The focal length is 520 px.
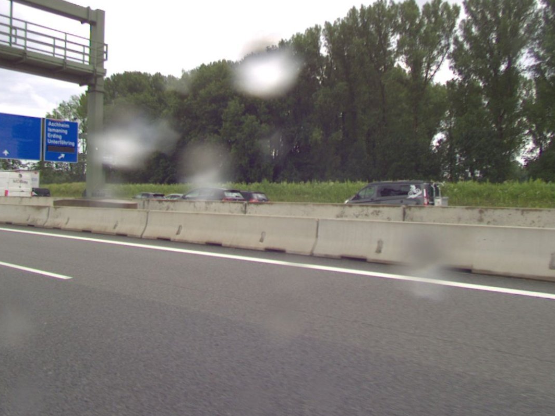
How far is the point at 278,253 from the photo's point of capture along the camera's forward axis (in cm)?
1190

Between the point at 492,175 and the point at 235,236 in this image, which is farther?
the point at 492,175

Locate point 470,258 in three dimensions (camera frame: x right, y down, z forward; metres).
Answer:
(3.27, 0.83, 9.17)

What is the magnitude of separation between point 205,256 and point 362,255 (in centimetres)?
336

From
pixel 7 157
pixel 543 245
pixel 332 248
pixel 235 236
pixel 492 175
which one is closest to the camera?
pixel 543 245

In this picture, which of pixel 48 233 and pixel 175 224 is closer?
pixel 175 224

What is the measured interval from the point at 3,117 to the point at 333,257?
64.5m

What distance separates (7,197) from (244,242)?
28912mm

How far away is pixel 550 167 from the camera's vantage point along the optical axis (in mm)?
79076

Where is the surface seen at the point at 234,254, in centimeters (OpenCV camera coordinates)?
(-95, 99, 1147)

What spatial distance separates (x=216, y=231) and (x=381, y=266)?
4750 mm

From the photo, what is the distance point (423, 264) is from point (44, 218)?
14.7 metres

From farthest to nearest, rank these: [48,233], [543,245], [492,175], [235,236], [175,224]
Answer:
[492,175] > [48,233] > [175,224] > [235,236] > [543,245]

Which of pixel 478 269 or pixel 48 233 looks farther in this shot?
pixel 48 233

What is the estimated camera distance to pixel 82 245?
45.2ft

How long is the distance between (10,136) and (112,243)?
192ft

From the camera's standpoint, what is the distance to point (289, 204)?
17284mm

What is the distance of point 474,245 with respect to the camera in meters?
9.18

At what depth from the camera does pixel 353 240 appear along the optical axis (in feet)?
35.0

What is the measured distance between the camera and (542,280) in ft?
27.3

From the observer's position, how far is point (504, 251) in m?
8.84

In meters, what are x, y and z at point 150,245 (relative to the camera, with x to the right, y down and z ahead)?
(-3.31, 0.95, 13.39)

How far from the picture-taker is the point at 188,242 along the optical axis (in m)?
13.6
